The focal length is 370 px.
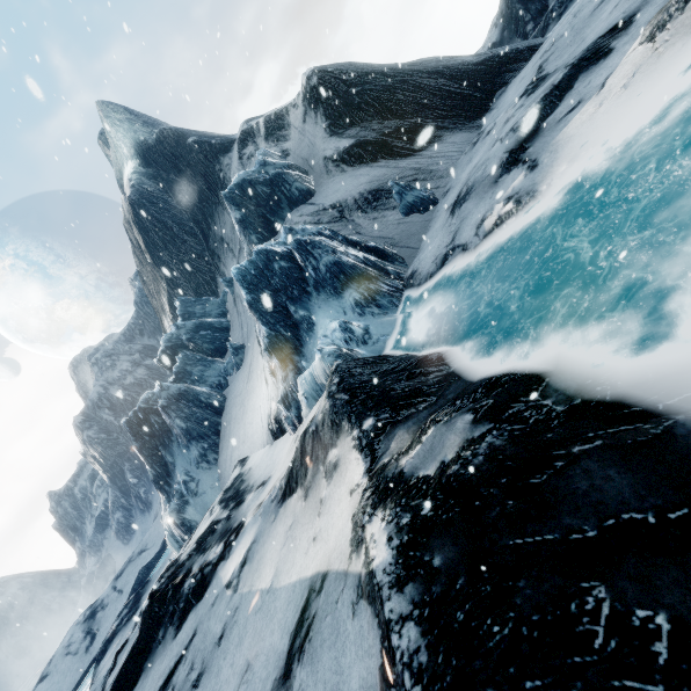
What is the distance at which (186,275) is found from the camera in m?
35.6

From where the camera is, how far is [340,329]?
12528 mm

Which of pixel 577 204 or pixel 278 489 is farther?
pixel 278 489

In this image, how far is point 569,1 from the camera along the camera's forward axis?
20526 millimetres

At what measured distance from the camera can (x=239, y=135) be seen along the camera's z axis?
3093cm

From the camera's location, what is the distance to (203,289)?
114 feet

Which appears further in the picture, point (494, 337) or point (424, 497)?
point (494, 337)

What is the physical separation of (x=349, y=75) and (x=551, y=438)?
1025 inches

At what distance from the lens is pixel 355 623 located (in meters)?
3.47

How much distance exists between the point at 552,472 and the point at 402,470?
1942 millimetres

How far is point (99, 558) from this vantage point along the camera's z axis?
208 feet

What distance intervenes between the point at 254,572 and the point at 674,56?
502 inches

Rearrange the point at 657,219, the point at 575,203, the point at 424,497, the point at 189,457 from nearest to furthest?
1. the point at 424,497
2. the point at 657,219
3. the point at 575,203
4. the point at 189,457

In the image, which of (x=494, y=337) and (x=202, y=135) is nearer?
(x=494, y=337)

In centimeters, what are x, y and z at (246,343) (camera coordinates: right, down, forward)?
(-670, -10, 2506)

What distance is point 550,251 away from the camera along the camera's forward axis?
269 inches

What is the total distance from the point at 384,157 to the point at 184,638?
2109cm

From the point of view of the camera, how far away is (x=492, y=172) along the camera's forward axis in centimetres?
1107

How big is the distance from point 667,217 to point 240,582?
33.0ft

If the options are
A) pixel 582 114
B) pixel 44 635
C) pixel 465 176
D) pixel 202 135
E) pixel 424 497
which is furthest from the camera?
pixel 44 635

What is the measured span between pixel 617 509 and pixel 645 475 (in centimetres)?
33

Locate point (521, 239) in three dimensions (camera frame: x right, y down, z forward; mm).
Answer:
(3742, -2257, 7973)

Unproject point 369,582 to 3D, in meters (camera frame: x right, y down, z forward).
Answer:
(0.23, 2.29, 3.52)
